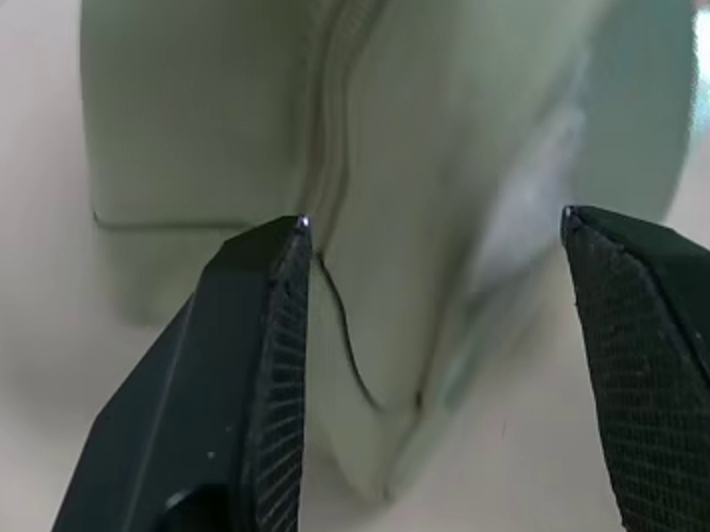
Prompt: Estimate the distance that separates point [295, 143] and point [249, 103]. (Unit: inches)
Response: 0.4 inches

Prompt: Let me know the depth of point [329, 77]. (Unit: inches)
Response: 4.4 inches

Prompt: Need depth of point [239, 143] from the camera. (Unit: inches)
Response: 5.1 inches

Prompt: What's the distance to point [281, 141] from the camera position in inches?
Response: 4.9 inches

Prompt: Let me know the depth of point [249, 103]. (Unit: inches)
Response: 4.8 inches

